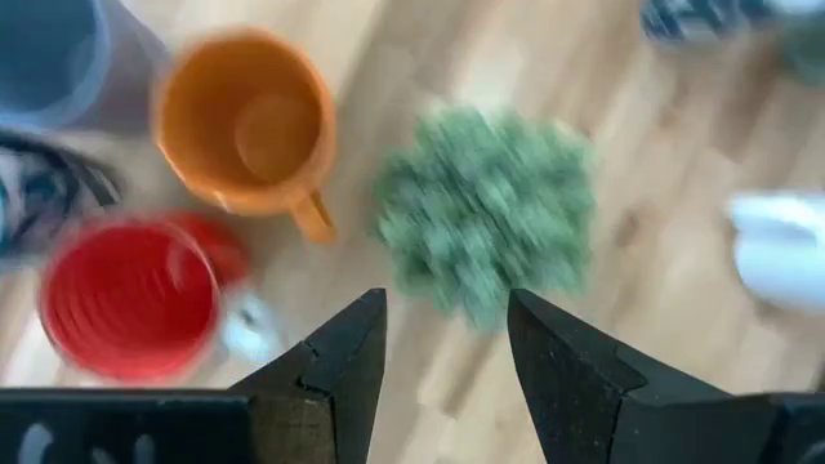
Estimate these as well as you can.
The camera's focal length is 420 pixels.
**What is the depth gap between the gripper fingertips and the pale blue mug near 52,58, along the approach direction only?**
~0.175 metres.

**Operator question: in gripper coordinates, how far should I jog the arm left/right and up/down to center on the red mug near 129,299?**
0.181 metres to the left / 0.065 metres down.

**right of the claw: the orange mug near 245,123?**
No.

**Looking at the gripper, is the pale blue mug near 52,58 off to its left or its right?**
Left.

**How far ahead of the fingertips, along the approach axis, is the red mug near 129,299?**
~0.121 metres.

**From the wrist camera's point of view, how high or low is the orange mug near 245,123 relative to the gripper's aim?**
0.030 metres up.

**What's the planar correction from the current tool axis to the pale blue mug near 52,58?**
0.231 metres to the left / 0.071 metres up.

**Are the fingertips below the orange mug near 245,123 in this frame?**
Yes.

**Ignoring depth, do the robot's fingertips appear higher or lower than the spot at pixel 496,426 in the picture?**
Higher.

